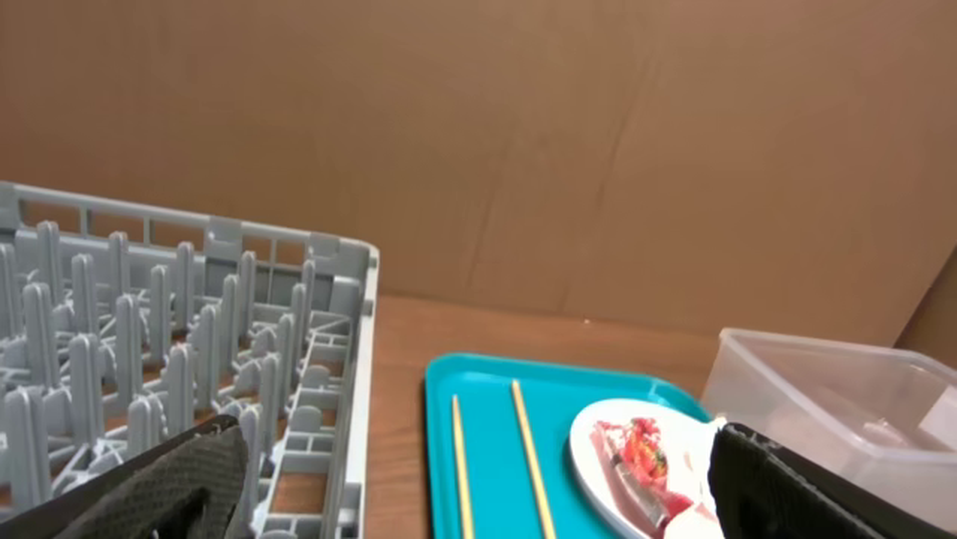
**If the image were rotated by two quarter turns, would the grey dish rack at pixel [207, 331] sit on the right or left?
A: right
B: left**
A: right

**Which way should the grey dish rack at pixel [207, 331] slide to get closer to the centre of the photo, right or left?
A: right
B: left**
A: right

